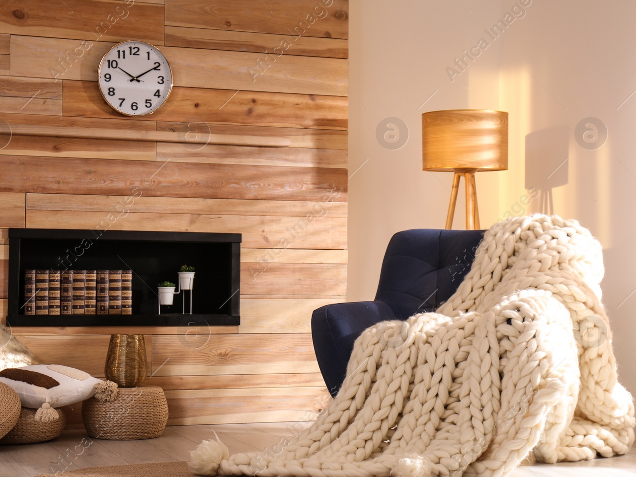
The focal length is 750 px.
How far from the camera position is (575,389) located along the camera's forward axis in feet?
7.37

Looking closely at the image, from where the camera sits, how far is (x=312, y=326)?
2.56 metres

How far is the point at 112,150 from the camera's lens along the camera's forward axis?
3423 mm

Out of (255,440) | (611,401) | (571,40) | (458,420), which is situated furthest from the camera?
(571,40)

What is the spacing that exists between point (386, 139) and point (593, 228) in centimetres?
121

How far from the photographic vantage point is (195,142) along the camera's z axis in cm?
353

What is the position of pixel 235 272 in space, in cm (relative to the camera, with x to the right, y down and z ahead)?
(-39, 16, 355)

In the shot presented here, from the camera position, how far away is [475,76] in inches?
172

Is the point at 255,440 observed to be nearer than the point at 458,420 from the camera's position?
No

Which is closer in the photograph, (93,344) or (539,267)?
(539,267)

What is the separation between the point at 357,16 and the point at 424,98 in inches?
23.0

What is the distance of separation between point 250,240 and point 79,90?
1.04 metres

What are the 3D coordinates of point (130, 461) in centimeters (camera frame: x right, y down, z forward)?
(-64, 76, 257)

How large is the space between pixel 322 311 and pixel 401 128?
1907 mm

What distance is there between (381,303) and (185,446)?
0.95 meters

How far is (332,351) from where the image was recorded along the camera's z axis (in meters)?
2.46

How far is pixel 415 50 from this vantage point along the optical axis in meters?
4.25

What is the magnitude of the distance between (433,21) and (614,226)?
163 centimetres

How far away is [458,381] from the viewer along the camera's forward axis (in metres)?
2.11

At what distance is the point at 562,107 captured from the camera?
3.83 m

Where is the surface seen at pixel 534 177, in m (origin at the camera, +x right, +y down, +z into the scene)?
(1.15, -0.33, 4.07)

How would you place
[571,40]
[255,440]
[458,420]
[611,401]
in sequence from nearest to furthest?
[458,420] → [611,401] → [255,440] → [571,40]

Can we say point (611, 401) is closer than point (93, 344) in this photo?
Yes
